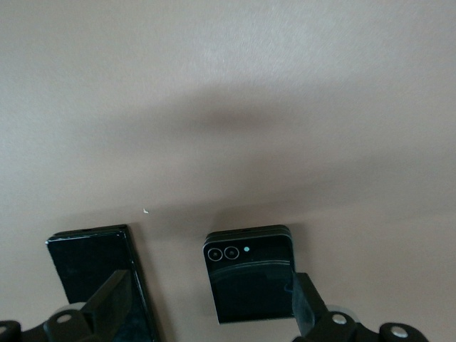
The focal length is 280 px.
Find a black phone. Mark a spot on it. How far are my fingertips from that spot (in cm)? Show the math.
Where the fingertips would meet: pixel (212, 278), depth ≈ 16.4 cm
Black phone: pixel (251, 260), depth ≈ 21.9 cm
Forward = object depth - fingertip depth = 21.9 - 16.4 = 5.5 cm
Right of the fingertips ≈ 2.7 cm
Down from the fingertips ≈ 0.6 cm
Distance = √(forward² + right² + down²) = √(5.5² + 2.7² + 0.6²) = 6.2 cm
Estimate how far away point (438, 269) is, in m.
0.227
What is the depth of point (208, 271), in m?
0.223
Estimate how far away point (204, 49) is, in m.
0.186
